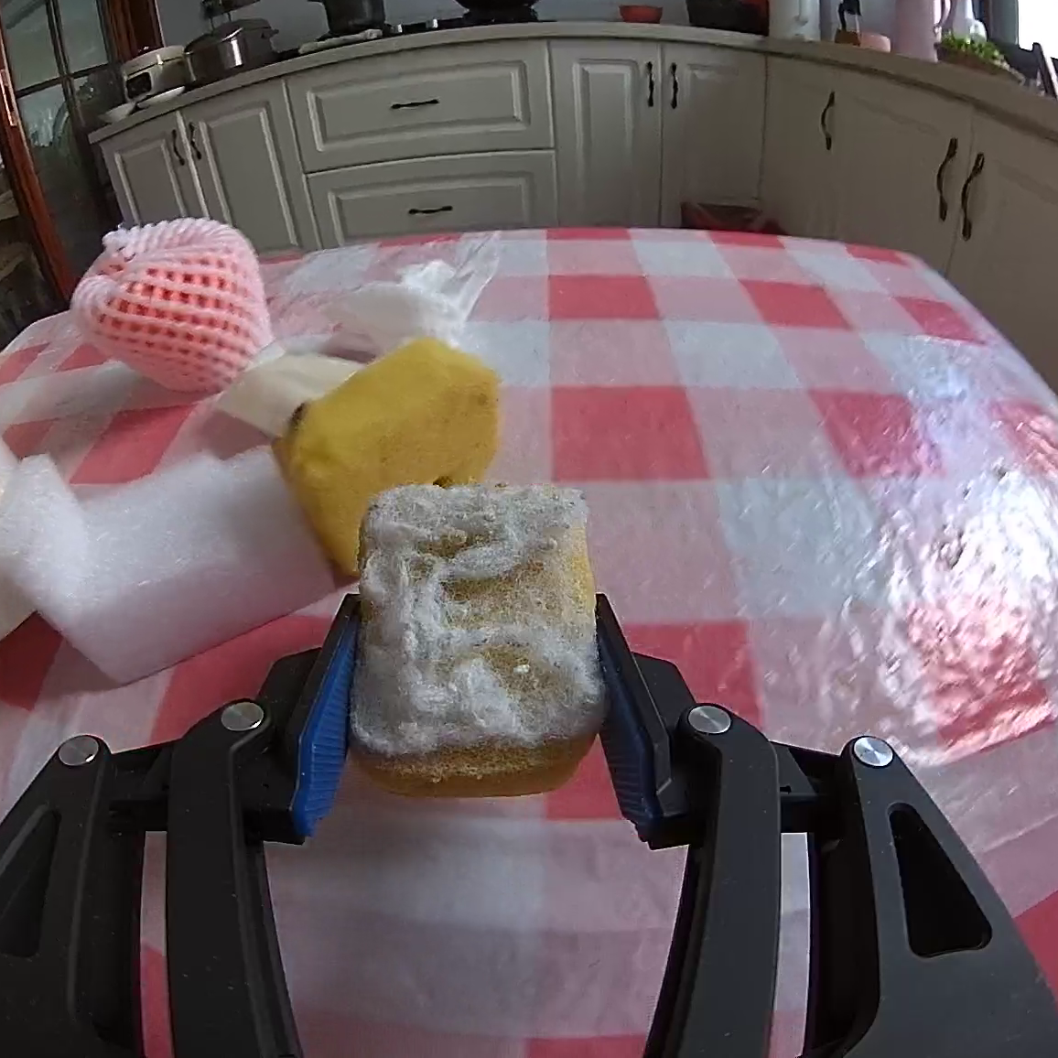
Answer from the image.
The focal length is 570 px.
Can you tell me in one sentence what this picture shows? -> A black gripper with blue pads holds a worn yellow sponge with a fuzzy whitish face over a red and white checked table, with other foam pieces to the left and pale cabinets behind.
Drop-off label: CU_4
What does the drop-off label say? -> CU_4
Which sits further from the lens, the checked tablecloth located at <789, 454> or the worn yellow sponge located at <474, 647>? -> checked tablecloth
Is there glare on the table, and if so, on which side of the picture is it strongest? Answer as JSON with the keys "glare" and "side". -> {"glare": true, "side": "right"}
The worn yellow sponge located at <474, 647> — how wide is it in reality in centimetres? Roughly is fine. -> 4
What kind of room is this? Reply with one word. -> Kitchen
